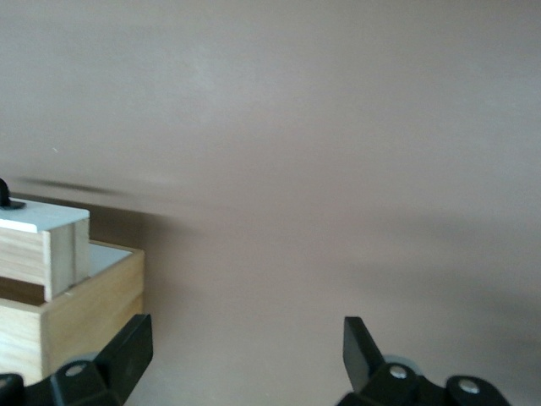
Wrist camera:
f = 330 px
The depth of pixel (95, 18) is 477 millimeters.
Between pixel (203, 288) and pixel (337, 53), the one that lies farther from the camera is pixel (203, 288).
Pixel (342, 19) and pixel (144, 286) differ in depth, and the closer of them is pixel (342, 19).
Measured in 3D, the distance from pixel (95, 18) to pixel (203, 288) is 442 millimeters.
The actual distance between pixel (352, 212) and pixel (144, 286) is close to 368 millimeters.
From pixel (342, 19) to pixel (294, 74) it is 90 millimeters.
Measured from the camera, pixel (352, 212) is 470 millimeters away.
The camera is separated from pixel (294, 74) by 444 millimeters.
